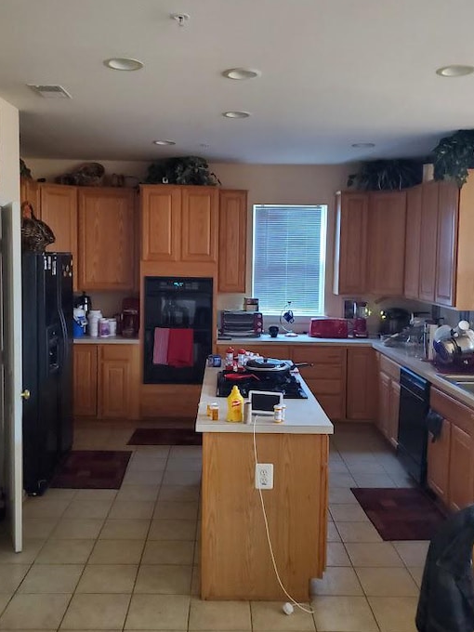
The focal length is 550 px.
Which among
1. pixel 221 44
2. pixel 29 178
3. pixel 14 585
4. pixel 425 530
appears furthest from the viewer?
pixel 29 178

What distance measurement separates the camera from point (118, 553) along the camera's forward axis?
3.13m

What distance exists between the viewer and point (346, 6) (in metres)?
1.99

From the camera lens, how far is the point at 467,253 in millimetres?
4109

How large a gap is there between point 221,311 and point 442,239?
235cm

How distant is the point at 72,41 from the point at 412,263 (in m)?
3.68

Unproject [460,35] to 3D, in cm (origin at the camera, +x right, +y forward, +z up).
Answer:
(93, 226, 116)

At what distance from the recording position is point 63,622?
2.53 metres

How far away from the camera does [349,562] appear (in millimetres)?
3088

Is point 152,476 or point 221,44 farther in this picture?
point 152,476

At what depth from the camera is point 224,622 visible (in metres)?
2.56

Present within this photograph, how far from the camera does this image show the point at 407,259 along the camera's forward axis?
206 inches

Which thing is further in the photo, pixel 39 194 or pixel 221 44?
pixel 39 194

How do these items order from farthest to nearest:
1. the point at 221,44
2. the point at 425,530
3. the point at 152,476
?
the point at 152,476 → the point at 425,530 → the point at 221,44

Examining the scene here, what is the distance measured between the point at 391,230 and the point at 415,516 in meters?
2.76

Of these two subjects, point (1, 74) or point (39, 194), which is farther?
point (39, 194)

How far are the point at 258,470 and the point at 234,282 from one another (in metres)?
3.07

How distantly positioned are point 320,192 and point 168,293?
76.5 inches

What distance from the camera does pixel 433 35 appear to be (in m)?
2.26

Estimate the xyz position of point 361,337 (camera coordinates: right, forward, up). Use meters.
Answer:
(1.25, 5.57, -0.22)

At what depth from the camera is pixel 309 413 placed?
283 cm

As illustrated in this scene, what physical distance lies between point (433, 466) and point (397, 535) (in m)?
0.68

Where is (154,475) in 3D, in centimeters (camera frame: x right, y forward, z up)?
(-62, 422, -121)
